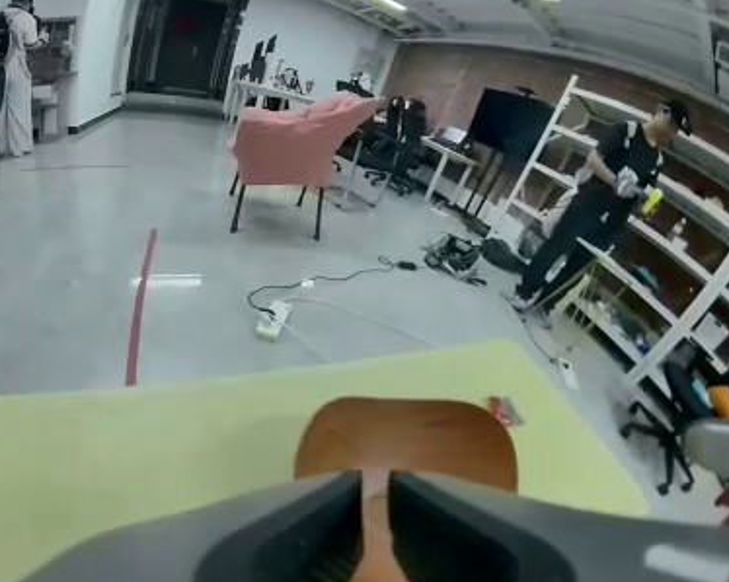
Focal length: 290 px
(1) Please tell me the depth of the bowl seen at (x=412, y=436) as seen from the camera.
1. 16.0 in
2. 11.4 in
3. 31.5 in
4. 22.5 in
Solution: 2. 11.4 in
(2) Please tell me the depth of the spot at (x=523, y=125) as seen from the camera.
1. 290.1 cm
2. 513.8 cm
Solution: 1. 290.1 cm
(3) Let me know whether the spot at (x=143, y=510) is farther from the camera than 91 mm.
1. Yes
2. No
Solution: 1. Yes
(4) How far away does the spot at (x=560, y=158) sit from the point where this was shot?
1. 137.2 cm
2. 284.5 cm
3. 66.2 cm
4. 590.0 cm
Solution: 2. 284.5 cm
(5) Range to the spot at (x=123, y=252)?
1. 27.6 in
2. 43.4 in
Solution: 2. 43.4 in
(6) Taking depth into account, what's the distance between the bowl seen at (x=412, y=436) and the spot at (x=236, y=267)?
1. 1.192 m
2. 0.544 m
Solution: 1. 1.192 m
